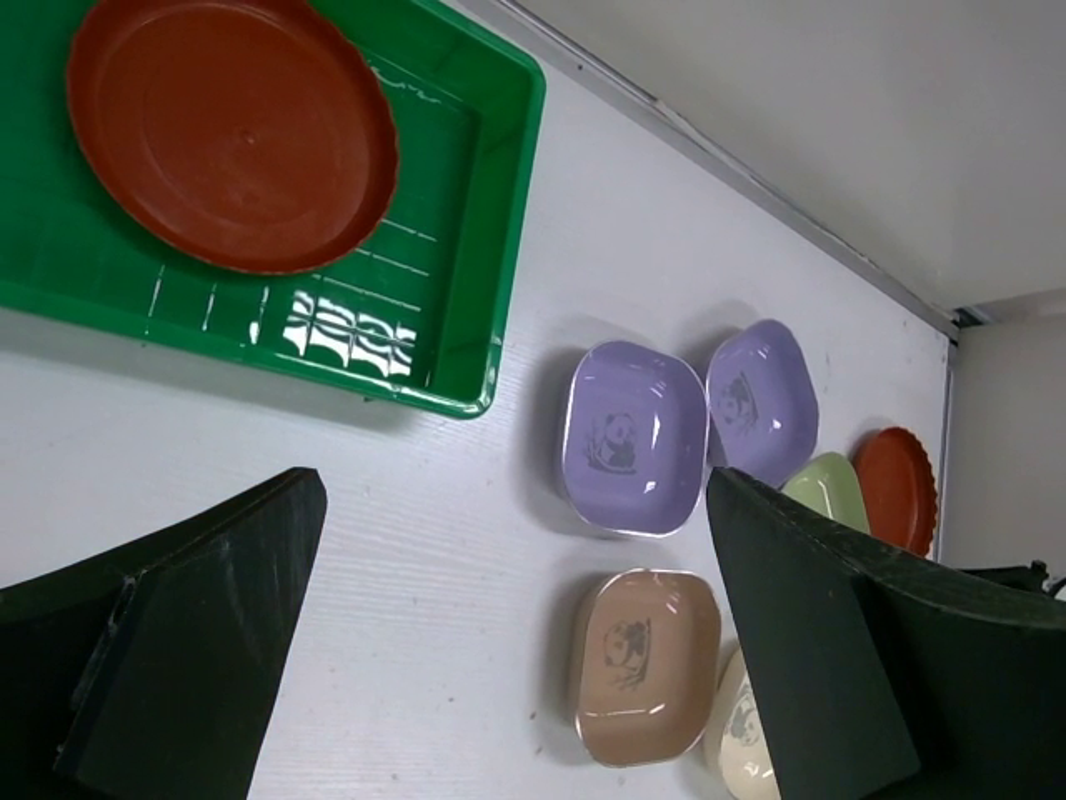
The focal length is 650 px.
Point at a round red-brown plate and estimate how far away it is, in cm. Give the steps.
Position in the image: (235, 125)
Edges: (77, 137), (395, 137)
Size in pixels = 395 - 77 = 318 px
Actual size ≈ 17.1 cm
Distance = focal length · actual size / size in pixels = 650 · 17.1 / 318 = 35.0 cm
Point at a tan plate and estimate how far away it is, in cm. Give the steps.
Position in the image: (650, 625)
Edges: (638, 764), (652, 570)
Size in pixels = √((652 - 638)² + (764 - 570)²) = 195 px
Actual size ≈ 14.5 cm
Distance = focal length · actual size / size in pixels = 650 · 14.5 / 195 = 48.3 cm
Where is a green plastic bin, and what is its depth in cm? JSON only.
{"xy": [397, 324], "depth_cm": 42.6}
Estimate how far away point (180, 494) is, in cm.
35.4
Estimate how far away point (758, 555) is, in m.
0.119
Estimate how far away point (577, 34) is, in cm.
53.0
